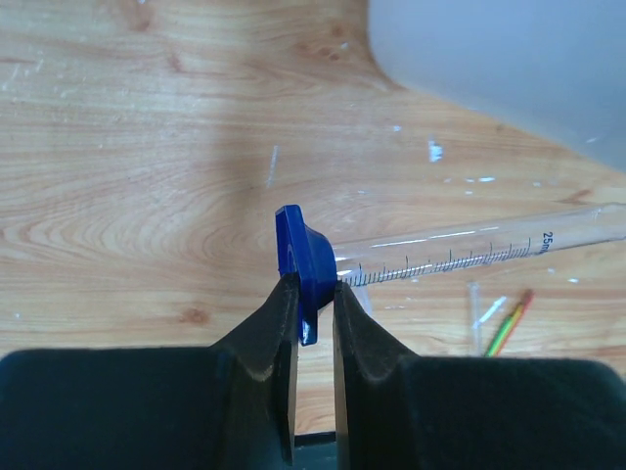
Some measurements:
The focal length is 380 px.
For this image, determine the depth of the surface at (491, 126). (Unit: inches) The camera is 8.7 in from the surface at (491, 126).
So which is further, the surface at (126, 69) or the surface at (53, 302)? The surface at (53, 302) is deeper.
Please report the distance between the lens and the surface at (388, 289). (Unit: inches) Somewhere near 10.1 in.
